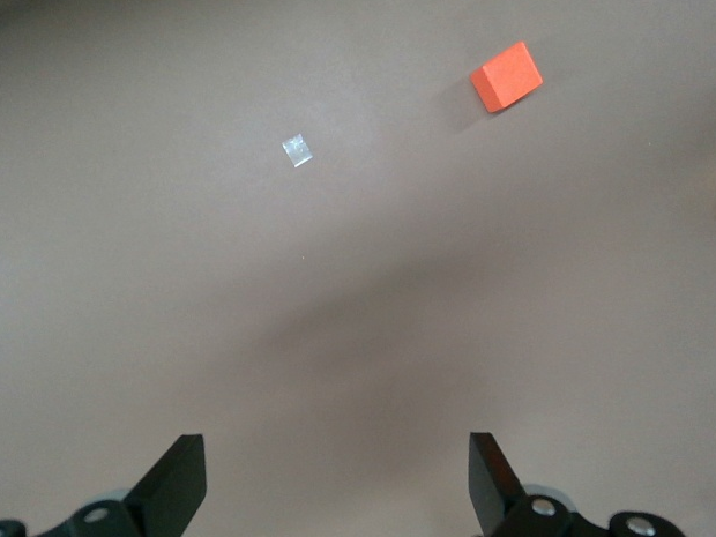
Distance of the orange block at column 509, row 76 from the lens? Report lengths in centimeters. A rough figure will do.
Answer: Close to 46 cm.
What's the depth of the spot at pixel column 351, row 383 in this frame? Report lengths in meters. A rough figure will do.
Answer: Looks like 0.58 m.
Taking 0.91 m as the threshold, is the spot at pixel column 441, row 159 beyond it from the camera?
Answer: nope
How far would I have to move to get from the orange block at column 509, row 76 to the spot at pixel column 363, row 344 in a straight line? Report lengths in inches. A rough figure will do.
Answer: Straight line: 14 in.
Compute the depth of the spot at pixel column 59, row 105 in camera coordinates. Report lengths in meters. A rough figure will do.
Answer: Depth: 0.49 m.
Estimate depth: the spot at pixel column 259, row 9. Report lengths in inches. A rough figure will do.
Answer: 19 in or so.
